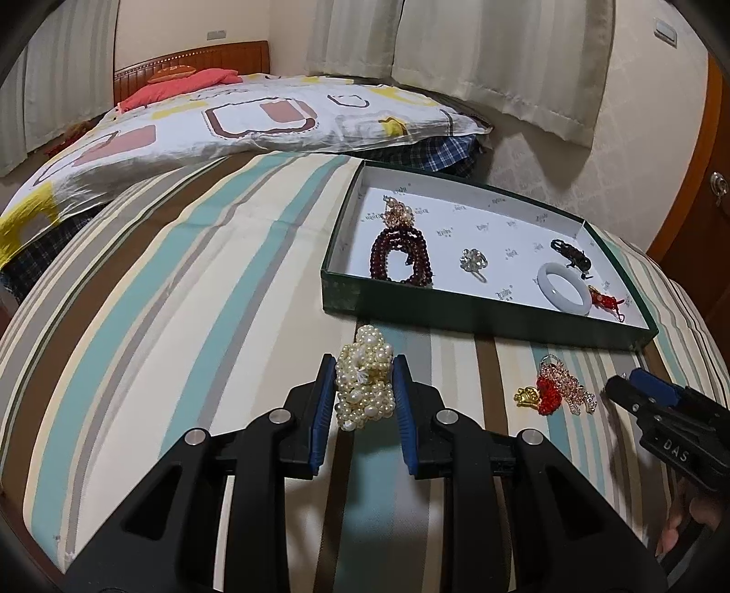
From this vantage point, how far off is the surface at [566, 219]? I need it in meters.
0.315m.

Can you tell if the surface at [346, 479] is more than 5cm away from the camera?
Yes.

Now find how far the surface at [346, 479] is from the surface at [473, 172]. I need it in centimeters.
116.0cm.

